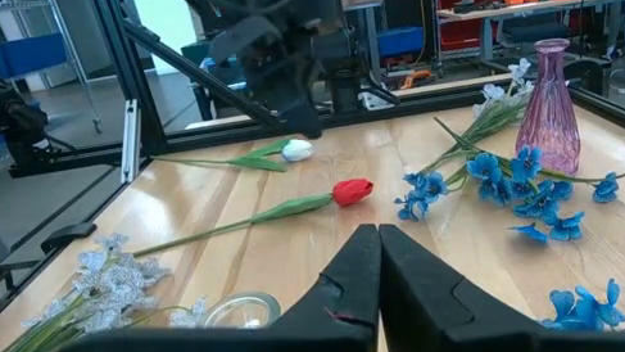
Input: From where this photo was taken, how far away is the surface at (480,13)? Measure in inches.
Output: 129.3 inches
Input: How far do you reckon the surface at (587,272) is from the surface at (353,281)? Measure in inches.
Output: 12.7 inches
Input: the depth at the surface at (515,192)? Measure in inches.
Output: 15.8 inches
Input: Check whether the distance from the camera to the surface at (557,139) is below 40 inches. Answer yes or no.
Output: yes
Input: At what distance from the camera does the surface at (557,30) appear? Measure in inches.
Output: 134.5 inches
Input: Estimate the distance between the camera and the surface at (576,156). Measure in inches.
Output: 17.3 inches
